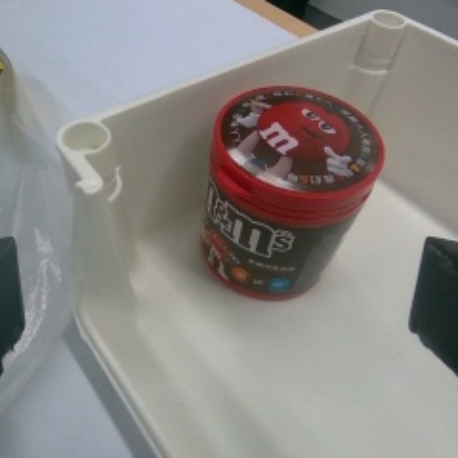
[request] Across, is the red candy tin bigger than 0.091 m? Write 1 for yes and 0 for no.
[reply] 0
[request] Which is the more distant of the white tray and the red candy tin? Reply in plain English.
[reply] Probably the white tray.
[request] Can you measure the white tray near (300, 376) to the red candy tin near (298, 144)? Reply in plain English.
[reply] Straight line: 0.096 m.
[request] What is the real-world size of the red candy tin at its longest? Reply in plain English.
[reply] I make the red candy tin about 0.091 m.
